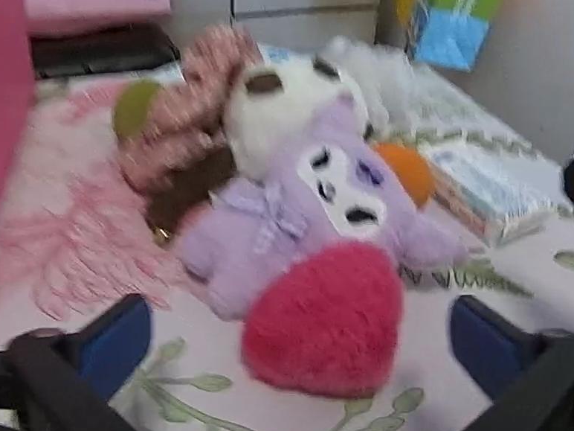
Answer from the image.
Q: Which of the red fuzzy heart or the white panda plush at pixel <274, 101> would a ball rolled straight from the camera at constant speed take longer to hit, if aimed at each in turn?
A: the white panda plush
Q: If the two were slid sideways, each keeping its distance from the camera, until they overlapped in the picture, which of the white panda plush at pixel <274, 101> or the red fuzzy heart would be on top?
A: the red fuzzy heart
